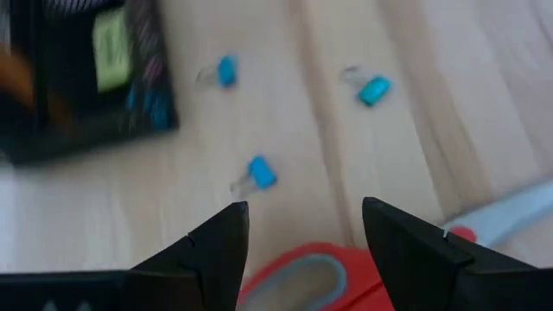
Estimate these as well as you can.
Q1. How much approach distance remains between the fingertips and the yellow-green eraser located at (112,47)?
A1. 0.096 metres

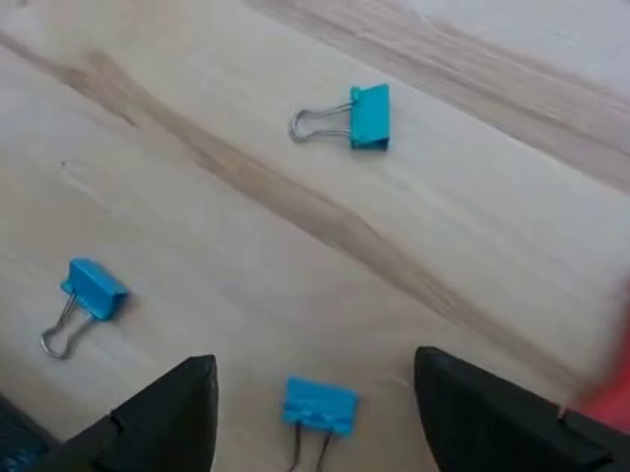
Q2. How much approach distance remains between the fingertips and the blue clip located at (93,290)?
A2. 0.026 metres

